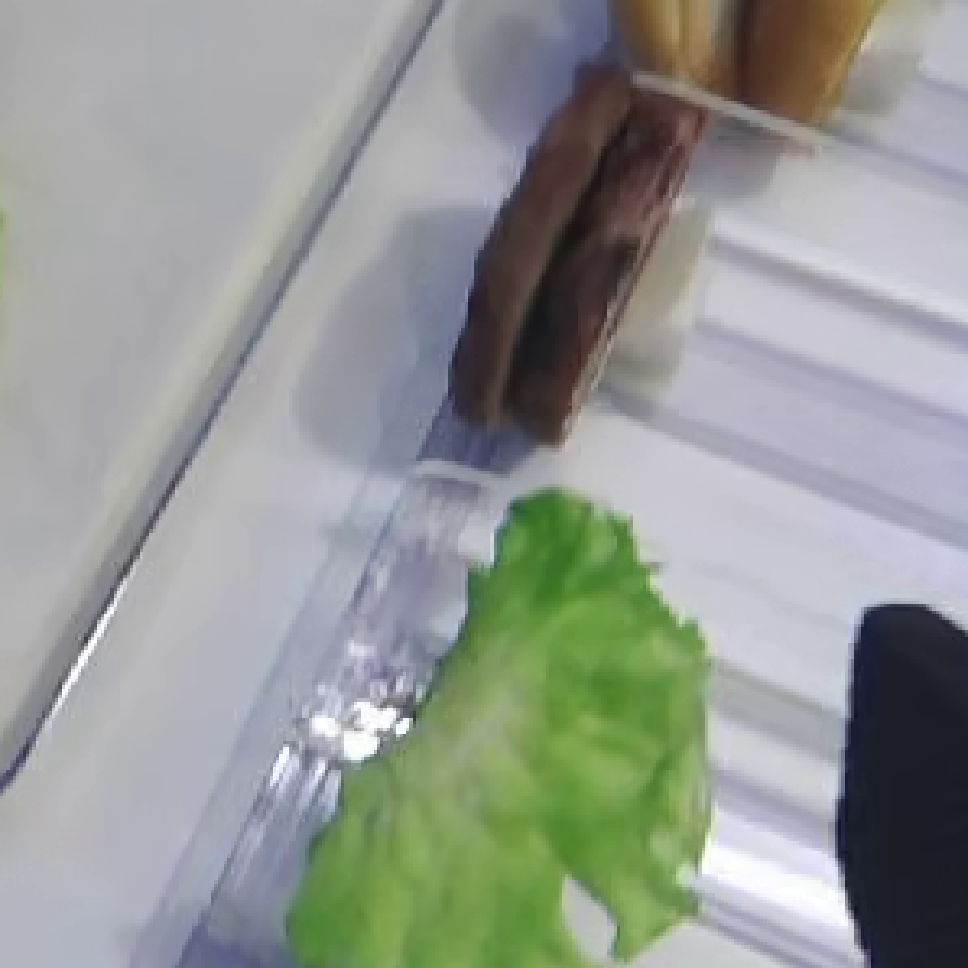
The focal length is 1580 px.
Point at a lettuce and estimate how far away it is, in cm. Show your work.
Position in the image: (547, 771)
Opposite edges: (417, 722), (695, 896)
Size in the image = sqrt((695 - 417)^2 + (896 - 722)^2) = 328 px
True size ≈ 6.5 cm
Depth = focal length * true size / size in the image = 1580 * 6.5 / 328 = 31.3 cm
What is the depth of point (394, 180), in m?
0.450
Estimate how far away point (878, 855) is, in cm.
11.4
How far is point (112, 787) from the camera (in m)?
0.372
